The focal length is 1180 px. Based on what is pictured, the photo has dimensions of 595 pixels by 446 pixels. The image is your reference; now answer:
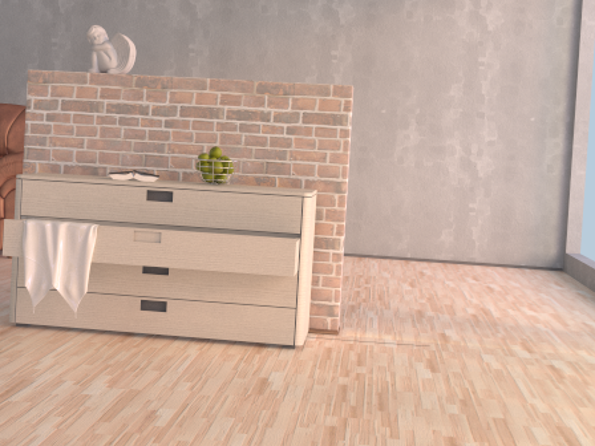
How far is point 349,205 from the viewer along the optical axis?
865 centimetres

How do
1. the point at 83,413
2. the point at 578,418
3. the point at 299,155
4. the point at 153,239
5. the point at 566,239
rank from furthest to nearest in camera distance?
the point at 566,239
the point at 299,155
the point at 153,239
the point at 578,418
the point at 83,413

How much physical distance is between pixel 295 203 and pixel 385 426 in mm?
1320

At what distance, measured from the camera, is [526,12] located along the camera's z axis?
334 inches

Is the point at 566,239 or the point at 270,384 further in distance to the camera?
the point at 566,239

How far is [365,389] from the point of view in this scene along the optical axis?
3.95m

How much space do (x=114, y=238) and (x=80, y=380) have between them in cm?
77

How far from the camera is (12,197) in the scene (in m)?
7.04

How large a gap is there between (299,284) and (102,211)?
0.82 m

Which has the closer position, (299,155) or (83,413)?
(83,413)

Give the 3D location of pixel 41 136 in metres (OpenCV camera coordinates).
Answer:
(-1.12, -0.38, 5.07)

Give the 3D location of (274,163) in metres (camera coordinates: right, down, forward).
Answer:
(-0.10, -0.25, 5.00)

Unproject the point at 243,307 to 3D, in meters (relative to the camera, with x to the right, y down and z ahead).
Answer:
(-0.21, 0.33, 4.59)

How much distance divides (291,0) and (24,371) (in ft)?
17.2

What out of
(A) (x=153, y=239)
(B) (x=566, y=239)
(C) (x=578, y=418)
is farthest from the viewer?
(B) (x=566, y=239)

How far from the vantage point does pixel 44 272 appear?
14.5 feet

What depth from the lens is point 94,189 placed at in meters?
4.60

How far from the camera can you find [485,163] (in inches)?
337

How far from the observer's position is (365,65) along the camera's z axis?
8.58 meters

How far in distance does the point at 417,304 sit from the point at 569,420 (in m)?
2.51

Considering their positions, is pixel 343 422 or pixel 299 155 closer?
pixel 343 422

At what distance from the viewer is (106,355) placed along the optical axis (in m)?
4.22

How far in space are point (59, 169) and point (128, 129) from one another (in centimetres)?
35
